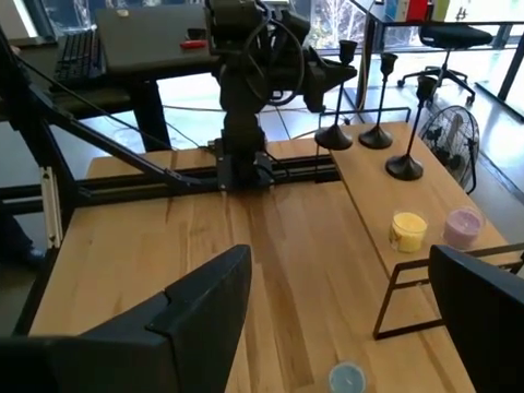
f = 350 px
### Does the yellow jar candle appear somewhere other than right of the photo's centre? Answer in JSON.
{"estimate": "no"}

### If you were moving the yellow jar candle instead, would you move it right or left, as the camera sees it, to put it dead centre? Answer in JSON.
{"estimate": "left"}

